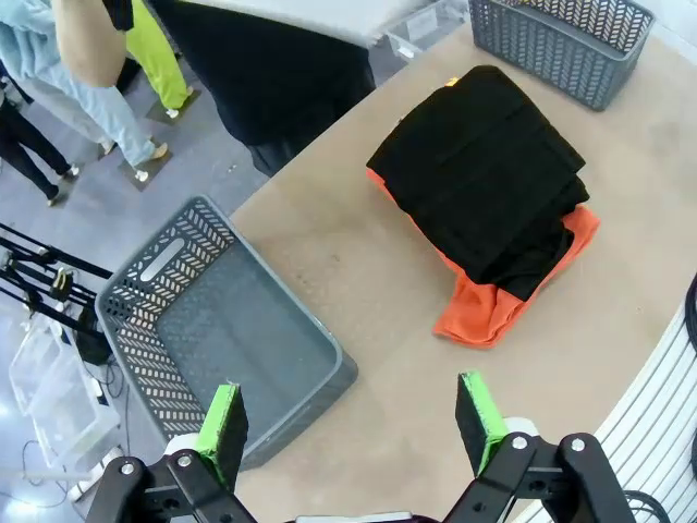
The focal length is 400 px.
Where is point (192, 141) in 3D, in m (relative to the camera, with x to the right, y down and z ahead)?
(-0.885, -0.695, 2.054)

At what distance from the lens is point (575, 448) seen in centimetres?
8.5

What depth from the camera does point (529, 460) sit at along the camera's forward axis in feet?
0.284

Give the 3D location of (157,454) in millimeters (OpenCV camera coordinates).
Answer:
(-807, 813, 1398)

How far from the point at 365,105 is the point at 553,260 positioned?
41.8 cm

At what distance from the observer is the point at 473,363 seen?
0.446 metres

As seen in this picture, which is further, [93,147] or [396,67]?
[93,147]

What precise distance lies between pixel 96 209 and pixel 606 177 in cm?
251.4

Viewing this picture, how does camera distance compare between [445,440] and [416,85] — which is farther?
[416,85]

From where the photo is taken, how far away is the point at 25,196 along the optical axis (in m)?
2.475

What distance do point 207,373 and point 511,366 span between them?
40.5cm

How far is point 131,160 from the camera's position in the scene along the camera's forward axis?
6.221ft

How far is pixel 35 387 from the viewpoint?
1609mm

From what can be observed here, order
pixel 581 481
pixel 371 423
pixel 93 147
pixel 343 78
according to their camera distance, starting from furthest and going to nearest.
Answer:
pixel 93 147, pixel 343 78, pixel 371 423, pixel 581 481

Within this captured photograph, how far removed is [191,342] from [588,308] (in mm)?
550

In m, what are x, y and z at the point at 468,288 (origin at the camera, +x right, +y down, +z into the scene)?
(0.145, 0.030, 0.455)

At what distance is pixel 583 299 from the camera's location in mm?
437

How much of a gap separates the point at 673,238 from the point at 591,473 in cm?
54.3

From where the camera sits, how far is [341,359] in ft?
1.180

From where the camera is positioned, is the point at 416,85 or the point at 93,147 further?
the point at 93,147

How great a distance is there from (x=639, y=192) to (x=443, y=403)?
41.9 cm

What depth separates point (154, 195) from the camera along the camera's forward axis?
1.963 meters

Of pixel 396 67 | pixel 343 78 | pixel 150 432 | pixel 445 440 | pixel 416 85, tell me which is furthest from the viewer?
pixel 396 67
